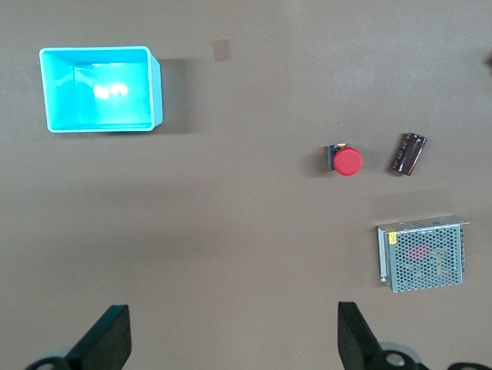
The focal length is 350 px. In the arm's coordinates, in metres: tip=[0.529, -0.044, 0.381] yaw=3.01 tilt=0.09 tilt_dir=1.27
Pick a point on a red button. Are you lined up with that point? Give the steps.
Red button: at (349, 156)
Spot straight below the gripper: (255, 173)
Gap right in the picture ≈ 0.128 m
Gap up in the picture ≈ 0.032 m
Picture right, in the arm's axes = (cos(yaw), sin(yaw)) = (cos(3.01), sin(3.01)) = (-0.991, 0.131)
Picture up, in the arm's axes = (-sin(yaw), cos(yaw)) = (-0.131, -0.991)
Move = gap right × picture right + gap up × picture up = 0.128 × (-0.991, 0.131) + 0.032 × (-0.131, -0.991) = (-0.131, -0.015) m
Target = tip + move = (0.529, -0.044) + (-0.131, -0.015) = (0.398, -0.059) m
Length of the move = √((-0.131)² + (-0.015)²) = 0.132 m
Lined up (within 0.02 m)? 0.132 ≥ 0.02, so no
